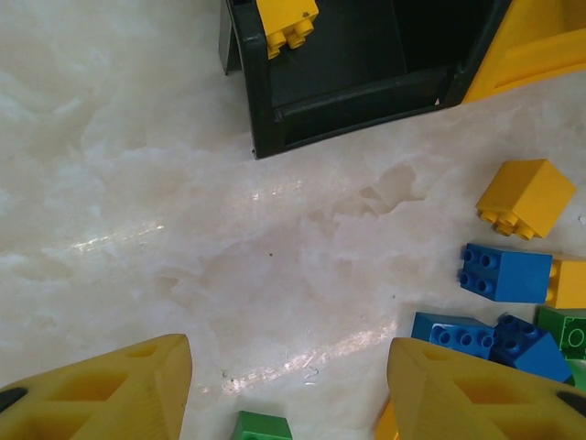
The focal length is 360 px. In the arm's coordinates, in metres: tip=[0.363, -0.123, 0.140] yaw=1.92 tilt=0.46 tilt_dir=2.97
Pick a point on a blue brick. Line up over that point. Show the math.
Blue brick: pixel (504, 275)
Going straight down, the gripper lands at: (239, 267)
Gap right in the picture: about 0.159 m
Gap up in the picture: about -0.005 m
Picture right, in the arm's axes = (cos(yaw), sin(yaw)) = (cos(1.92), sin(1.92)) = (-0.342, 0.940)
Picture up, in the arm's axes = (-sin(yaw), cos(yaw)) = (-0.940, -0.342)
Move = gap right * picture right + gap up * picture up = 0.159 * (-0.342, 0.940) + (-0.005) * (-0.940, -0.342) = (-0.050, 0.151) m
New position = tip + move = (0.363, -0.123) + (-0.050, 0.151) = (0.313, 0.028) m
Distance to move = sqrt((-0.050)^2 + 0.151^2) = 0.159 m
Lined up already (within 0.02 m)? 0.159 >= 0.02, so no
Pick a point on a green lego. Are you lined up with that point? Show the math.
Green lego: pixel (253, 426)
Going straight down, the gripper lands at: (239, 267)
Gap right in the picture: about 0.007 m
Gap up in the picture: about -0.095 m
Picture right, in the arm's axes = (cos(yaw), sin(yaw)) = (cos(1.92), sin(1.92)) = (-0.342, 0.940)
Picture up, in the arm's axes = (-sin(yaw), cos(yaw)) = (-0.940, -0.342)
Move = gap right * picture right + gap up * picture up = 0.007 * (-0.342, 0.940) + (-0.095) * (-0.940, -0.342) = (0.087, 0.039) m
New position = tip + move = (0.363, -0.123) + (0.087, 0.039) = (0.450, -0.084) m
Distance to move = sqrt(0.087^2 + 0.039^2) = 0.095 m
Lined up (within 0.02 m)? 0.095 >= 0.02, so no
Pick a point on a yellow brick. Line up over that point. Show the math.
Yellow brick: pixel (527, 194)
Going straight down, the gripper lands at: (239, 267)
Gap right in the picture: about 0.171 m
Gap up in the picture: about 0.044 m
Picture right, in the arm's axes = (cos(yaw), sin(yaw)) = (cos(1.92), sin(1.92)) = (-0.342, 0.940)
Picture up, in the arm's axes = (-sin(yaw), cos(yaw)) = (-0.940, -0.342)
Move = gap right * picture right + gap up * picture up = 0.171 * (-0.342, 0.940) + 0.044 * (-0.940, -0.342) = (-0.100, 0.146) m
New position = tip + move = (0.363, -0.123) + (-0.100, 0.146) = (0.263, 0.023) m
Distance to move = sqrt((-0.100)^2 + 0.146^2) = 0.177 m
Lined up already (within 0.02 m)? 0.177 >= 0.02, so no
